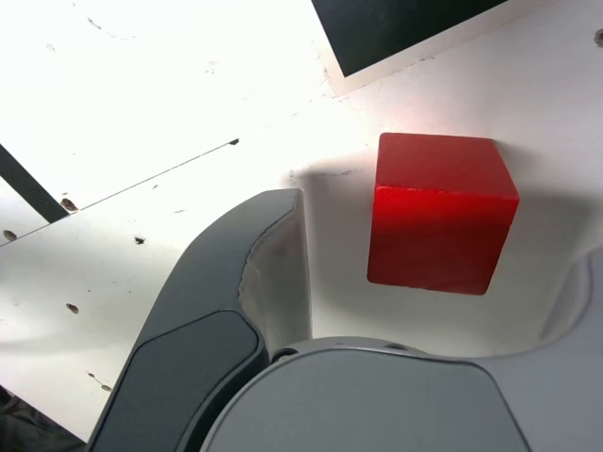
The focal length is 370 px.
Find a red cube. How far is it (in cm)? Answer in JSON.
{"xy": [441, 211], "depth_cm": 10.3}
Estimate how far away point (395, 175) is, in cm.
10.9
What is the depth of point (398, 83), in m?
0.125
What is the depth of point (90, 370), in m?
0.323
